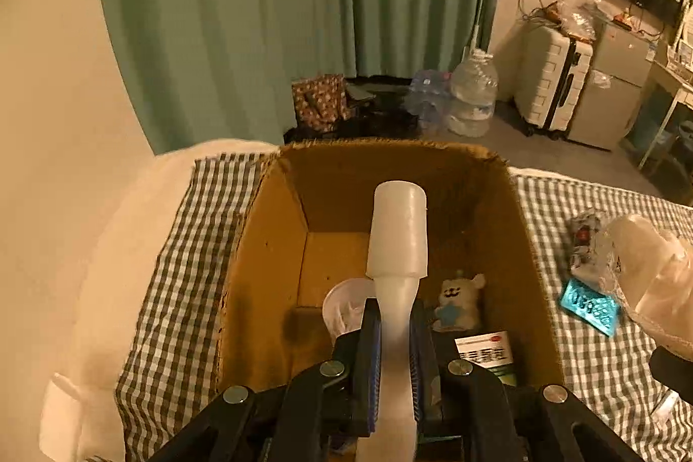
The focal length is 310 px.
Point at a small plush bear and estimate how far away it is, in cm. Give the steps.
Pixel: (459, 313)
Edge pixels: (439, 300), (477, 304)
Apparent size = √((477 − 439)² + (304 − 300)²) = 38 px
Actual size ≈ 3.9 cm
Distance = focal length × actual size ÷ apparent size = 310 × 3.9 ÷ 38 = 31.8 cm
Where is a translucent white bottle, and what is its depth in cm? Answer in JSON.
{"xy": [397, 247], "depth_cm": 11.6}
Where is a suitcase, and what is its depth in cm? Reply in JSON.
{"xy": [555, 64], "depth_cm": 124.7}
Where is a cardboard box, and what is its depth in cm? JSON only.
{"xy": [307, 224], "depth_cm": 37.2}
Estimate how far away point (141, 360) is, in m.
0.254
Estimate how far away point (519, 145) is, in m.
1.531
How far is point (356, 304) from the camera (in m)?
0.256
